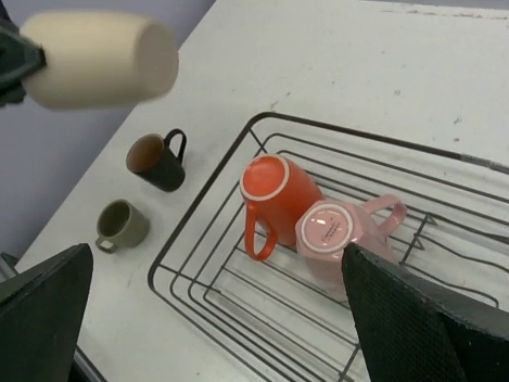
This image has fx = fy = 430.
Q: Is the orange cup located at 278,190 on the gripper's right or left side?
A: right
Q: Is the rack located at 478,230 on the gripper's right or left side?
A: right
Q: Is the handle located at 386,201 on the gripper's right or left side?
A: right
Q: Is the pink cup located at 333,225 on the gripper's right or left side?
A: right
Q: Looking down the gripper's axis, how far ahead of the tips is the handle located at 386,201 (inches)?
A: 7.0
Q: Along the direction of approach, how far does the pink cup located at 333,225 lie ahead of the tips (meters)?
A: 0.138
